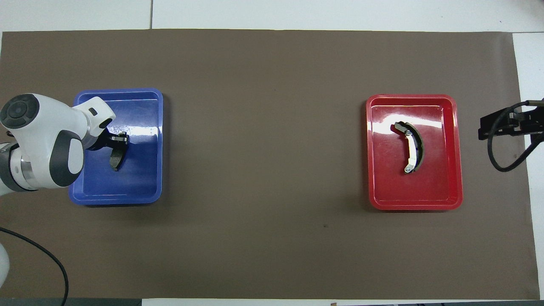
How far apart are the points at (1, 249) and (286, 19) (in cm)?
86.2
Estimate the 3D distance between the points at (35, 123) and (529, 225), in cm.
122.9
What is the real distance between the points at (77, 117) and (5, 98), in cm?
49.3
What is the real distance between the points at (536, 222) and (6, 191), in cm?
129.9
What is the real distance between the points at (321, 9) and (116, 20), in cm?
64.3
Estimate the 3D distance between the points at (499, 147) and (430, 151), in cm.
20.9
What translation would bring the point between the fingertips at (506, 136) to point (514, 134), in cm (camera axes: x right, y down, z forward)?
-4.1, 0.0, -6.7
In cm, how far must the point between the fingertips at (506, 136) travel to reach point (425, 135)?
32.9
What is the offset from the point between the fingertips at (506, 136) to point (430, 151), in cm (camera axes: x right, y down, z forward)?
4.1, 2.5, 32.8
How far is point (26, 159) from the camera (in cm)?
52.0
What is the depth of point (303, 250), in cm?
82.7
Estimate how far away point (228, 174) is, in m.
0.85
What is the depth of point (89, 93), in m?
0.86
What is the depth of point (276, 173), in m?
0.85
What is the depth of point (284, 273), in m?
0.82
